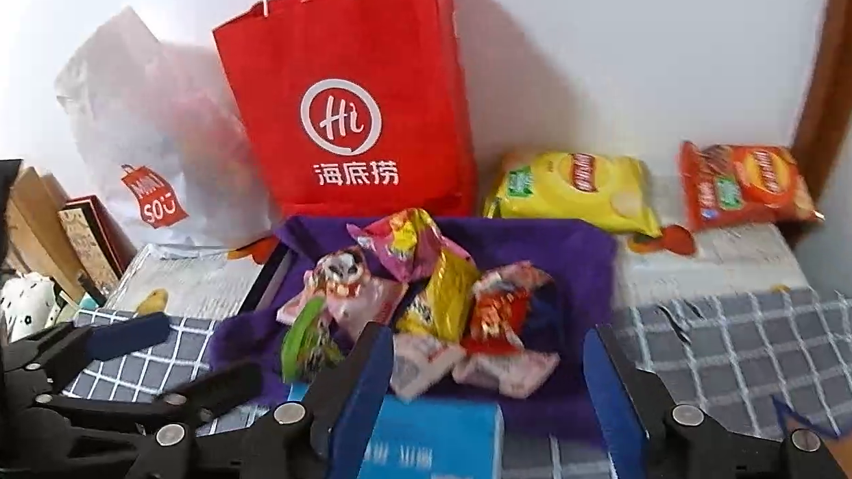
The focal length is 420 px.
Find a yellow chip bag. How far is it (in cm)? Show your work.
Position in the image: (596, 189)
Opposite edges: (500, 181), (645, 197)
Span in the image = √((645 − 500)² + (197 − 181)²) = 146 px
Actual span ≈ 16.4 cm
Depth = focal length × actual span ÷ span in the image = 420 × 16.4 ÷ 146 = 47.2 cm
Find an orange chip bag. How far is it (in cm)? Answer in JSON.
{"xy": [729, 183], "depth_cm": 44.9}
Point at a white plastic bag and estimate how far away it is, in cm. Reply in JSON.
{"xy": [158, 133], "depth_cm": 34.0}
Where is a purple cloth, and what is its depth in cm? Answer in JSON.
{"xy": [574, 251], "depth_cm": 41.1}
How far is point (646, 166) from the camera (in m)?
0.53
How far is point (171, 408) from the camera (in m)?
0.10
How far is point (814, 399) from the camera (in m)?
0.27
